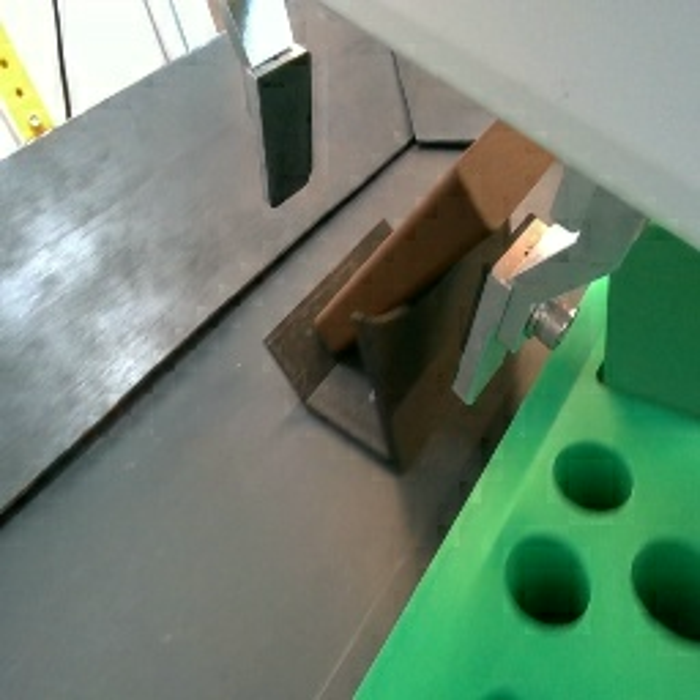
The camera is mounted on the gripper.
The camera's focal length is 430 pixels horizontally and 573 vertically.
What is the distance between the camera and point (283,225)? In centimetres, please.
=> Point (283,225) sits about 42.5 cm away.
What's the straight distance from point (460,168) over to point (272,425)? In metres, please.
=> Straight line: 0.177 m.
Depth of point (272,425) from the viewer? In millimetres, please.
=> About 278 mm from the camera.
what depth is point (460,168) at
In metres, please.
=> Its depth is about 0.148 m.
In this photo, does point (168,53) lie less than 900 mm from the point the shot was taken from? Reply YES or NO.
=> YES
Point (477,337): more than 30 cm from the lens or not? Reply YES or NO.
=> NO
